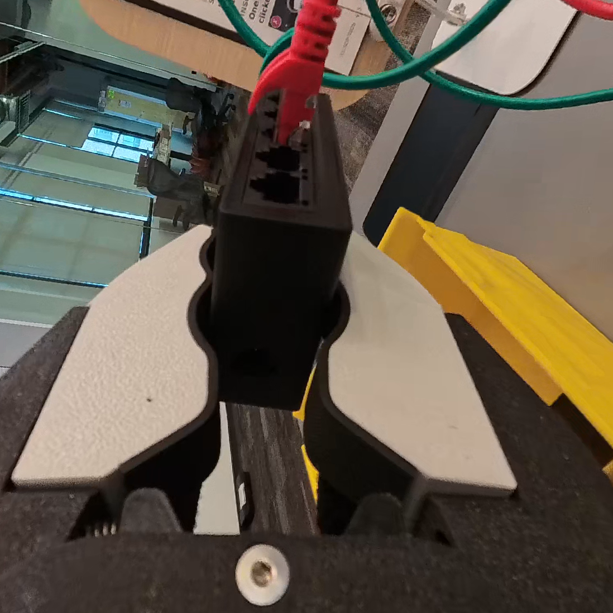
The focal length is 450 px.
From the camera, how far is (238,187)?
3.35 inches

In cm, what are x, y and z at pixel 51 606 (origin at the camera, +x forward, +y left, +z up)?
(4.8, 2.7, -3.0)

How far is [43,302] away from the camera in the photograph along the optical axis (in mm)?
3184

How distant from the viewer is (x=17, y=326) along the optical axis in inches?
113.37

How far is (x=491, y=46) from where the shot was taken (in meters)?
0.38

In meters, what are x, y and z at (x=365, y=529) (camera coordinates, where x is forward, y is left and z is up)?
(0.061, -0.007, -0.027)

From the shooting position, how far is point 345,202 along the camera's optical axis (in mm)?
86

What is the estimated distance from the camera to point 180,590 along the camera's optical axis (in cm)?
5.1

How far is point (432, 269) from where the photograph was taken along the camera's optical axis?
339 millimetres

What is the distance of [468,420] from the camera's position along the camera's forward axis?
0.08m

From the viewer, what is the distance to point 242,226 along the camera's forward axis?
0.261 ft

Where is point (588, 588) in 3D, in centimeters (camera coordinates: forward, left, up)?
(5.9, -3.2, -3.2)
